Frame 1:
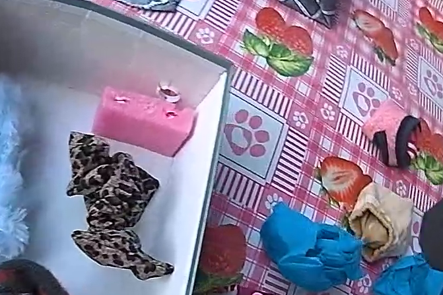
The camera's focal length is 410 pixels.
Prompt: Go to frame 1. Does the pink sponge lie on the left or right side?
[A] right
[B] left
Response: [B] left

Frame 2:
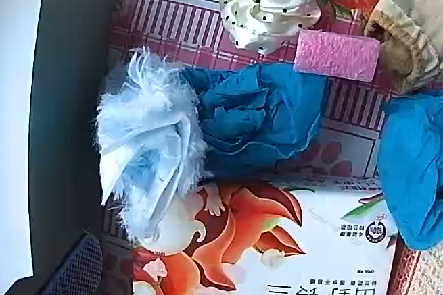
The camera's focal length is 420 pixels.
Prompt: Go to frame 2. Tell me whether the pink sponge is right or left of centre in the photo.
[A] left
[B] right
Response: [B] right

